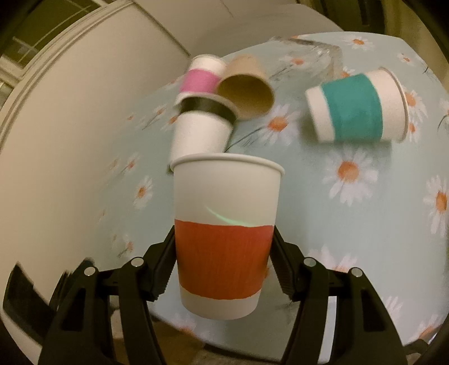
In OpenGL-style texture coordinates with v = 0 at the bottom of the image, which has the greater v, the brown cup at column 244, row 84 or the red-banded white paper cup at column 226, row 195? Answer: the brown cup
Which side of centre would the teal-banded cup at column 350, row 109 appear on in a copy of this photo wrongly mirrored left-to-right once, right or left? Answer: left
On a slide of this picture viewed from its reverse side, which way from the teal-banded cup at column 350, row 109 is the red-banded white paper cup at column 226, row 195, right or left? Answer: right
